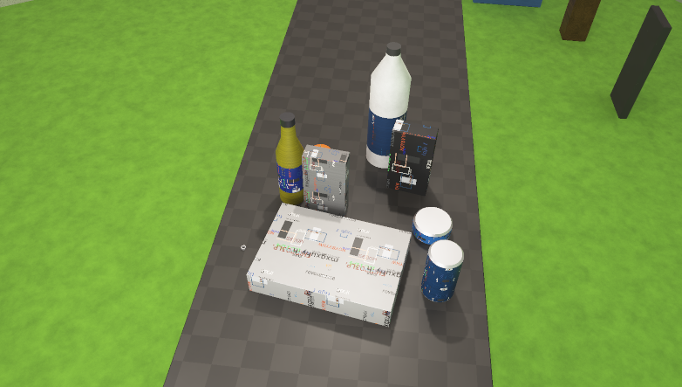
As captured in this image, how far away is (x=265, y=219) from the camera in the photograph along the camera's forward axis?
3.963ft

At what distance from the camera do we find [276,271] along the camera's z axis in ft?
3.44

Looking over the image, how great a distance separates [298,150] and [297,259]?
229 mm

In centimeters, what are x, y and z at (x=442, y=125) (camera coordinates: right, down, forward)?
(27.0, -18.1, 143.9)

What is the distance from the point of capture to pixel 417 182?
4.057ft

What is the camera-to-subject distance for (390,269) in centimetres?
105.3

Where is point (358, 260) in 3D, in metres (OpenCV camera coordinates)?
(0.033, 0.132, 1.066)

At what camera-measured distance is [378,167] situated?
132.7cm

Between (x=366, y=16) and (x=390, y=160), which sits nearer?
(x=390, y=160)

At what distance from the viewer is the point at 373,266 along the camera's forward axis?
3.467ft

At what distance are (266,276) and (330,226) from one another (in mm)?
173

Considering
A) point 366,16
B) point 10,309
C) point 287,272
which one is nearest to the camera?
point 287,272

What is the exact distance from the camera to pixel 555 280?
83.84 inches

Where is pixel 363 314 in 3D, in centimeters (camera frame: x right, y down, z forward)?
(4.2, 22.8, 102.5)

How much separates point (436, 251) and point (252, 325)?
372 millimetres

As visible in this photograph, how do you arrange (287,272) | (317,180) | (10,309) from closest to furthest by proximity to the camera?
(287,272)
(317,180)
(10,309)

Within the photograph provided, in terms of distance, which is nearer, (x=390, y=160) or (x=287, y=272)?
(x=287, y=272)

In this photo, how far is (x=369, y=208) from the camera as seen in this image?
1.24 metres

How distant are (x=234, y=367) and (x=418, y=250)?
0.44 metres

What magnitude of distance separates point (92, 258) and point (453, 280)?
5.490 feet

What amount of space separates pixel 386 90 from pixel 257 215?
394mm

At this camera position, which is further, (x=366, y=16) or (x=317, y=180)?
(x=366, y=16)

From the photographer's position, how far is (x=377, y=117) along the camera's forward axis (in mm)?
1222
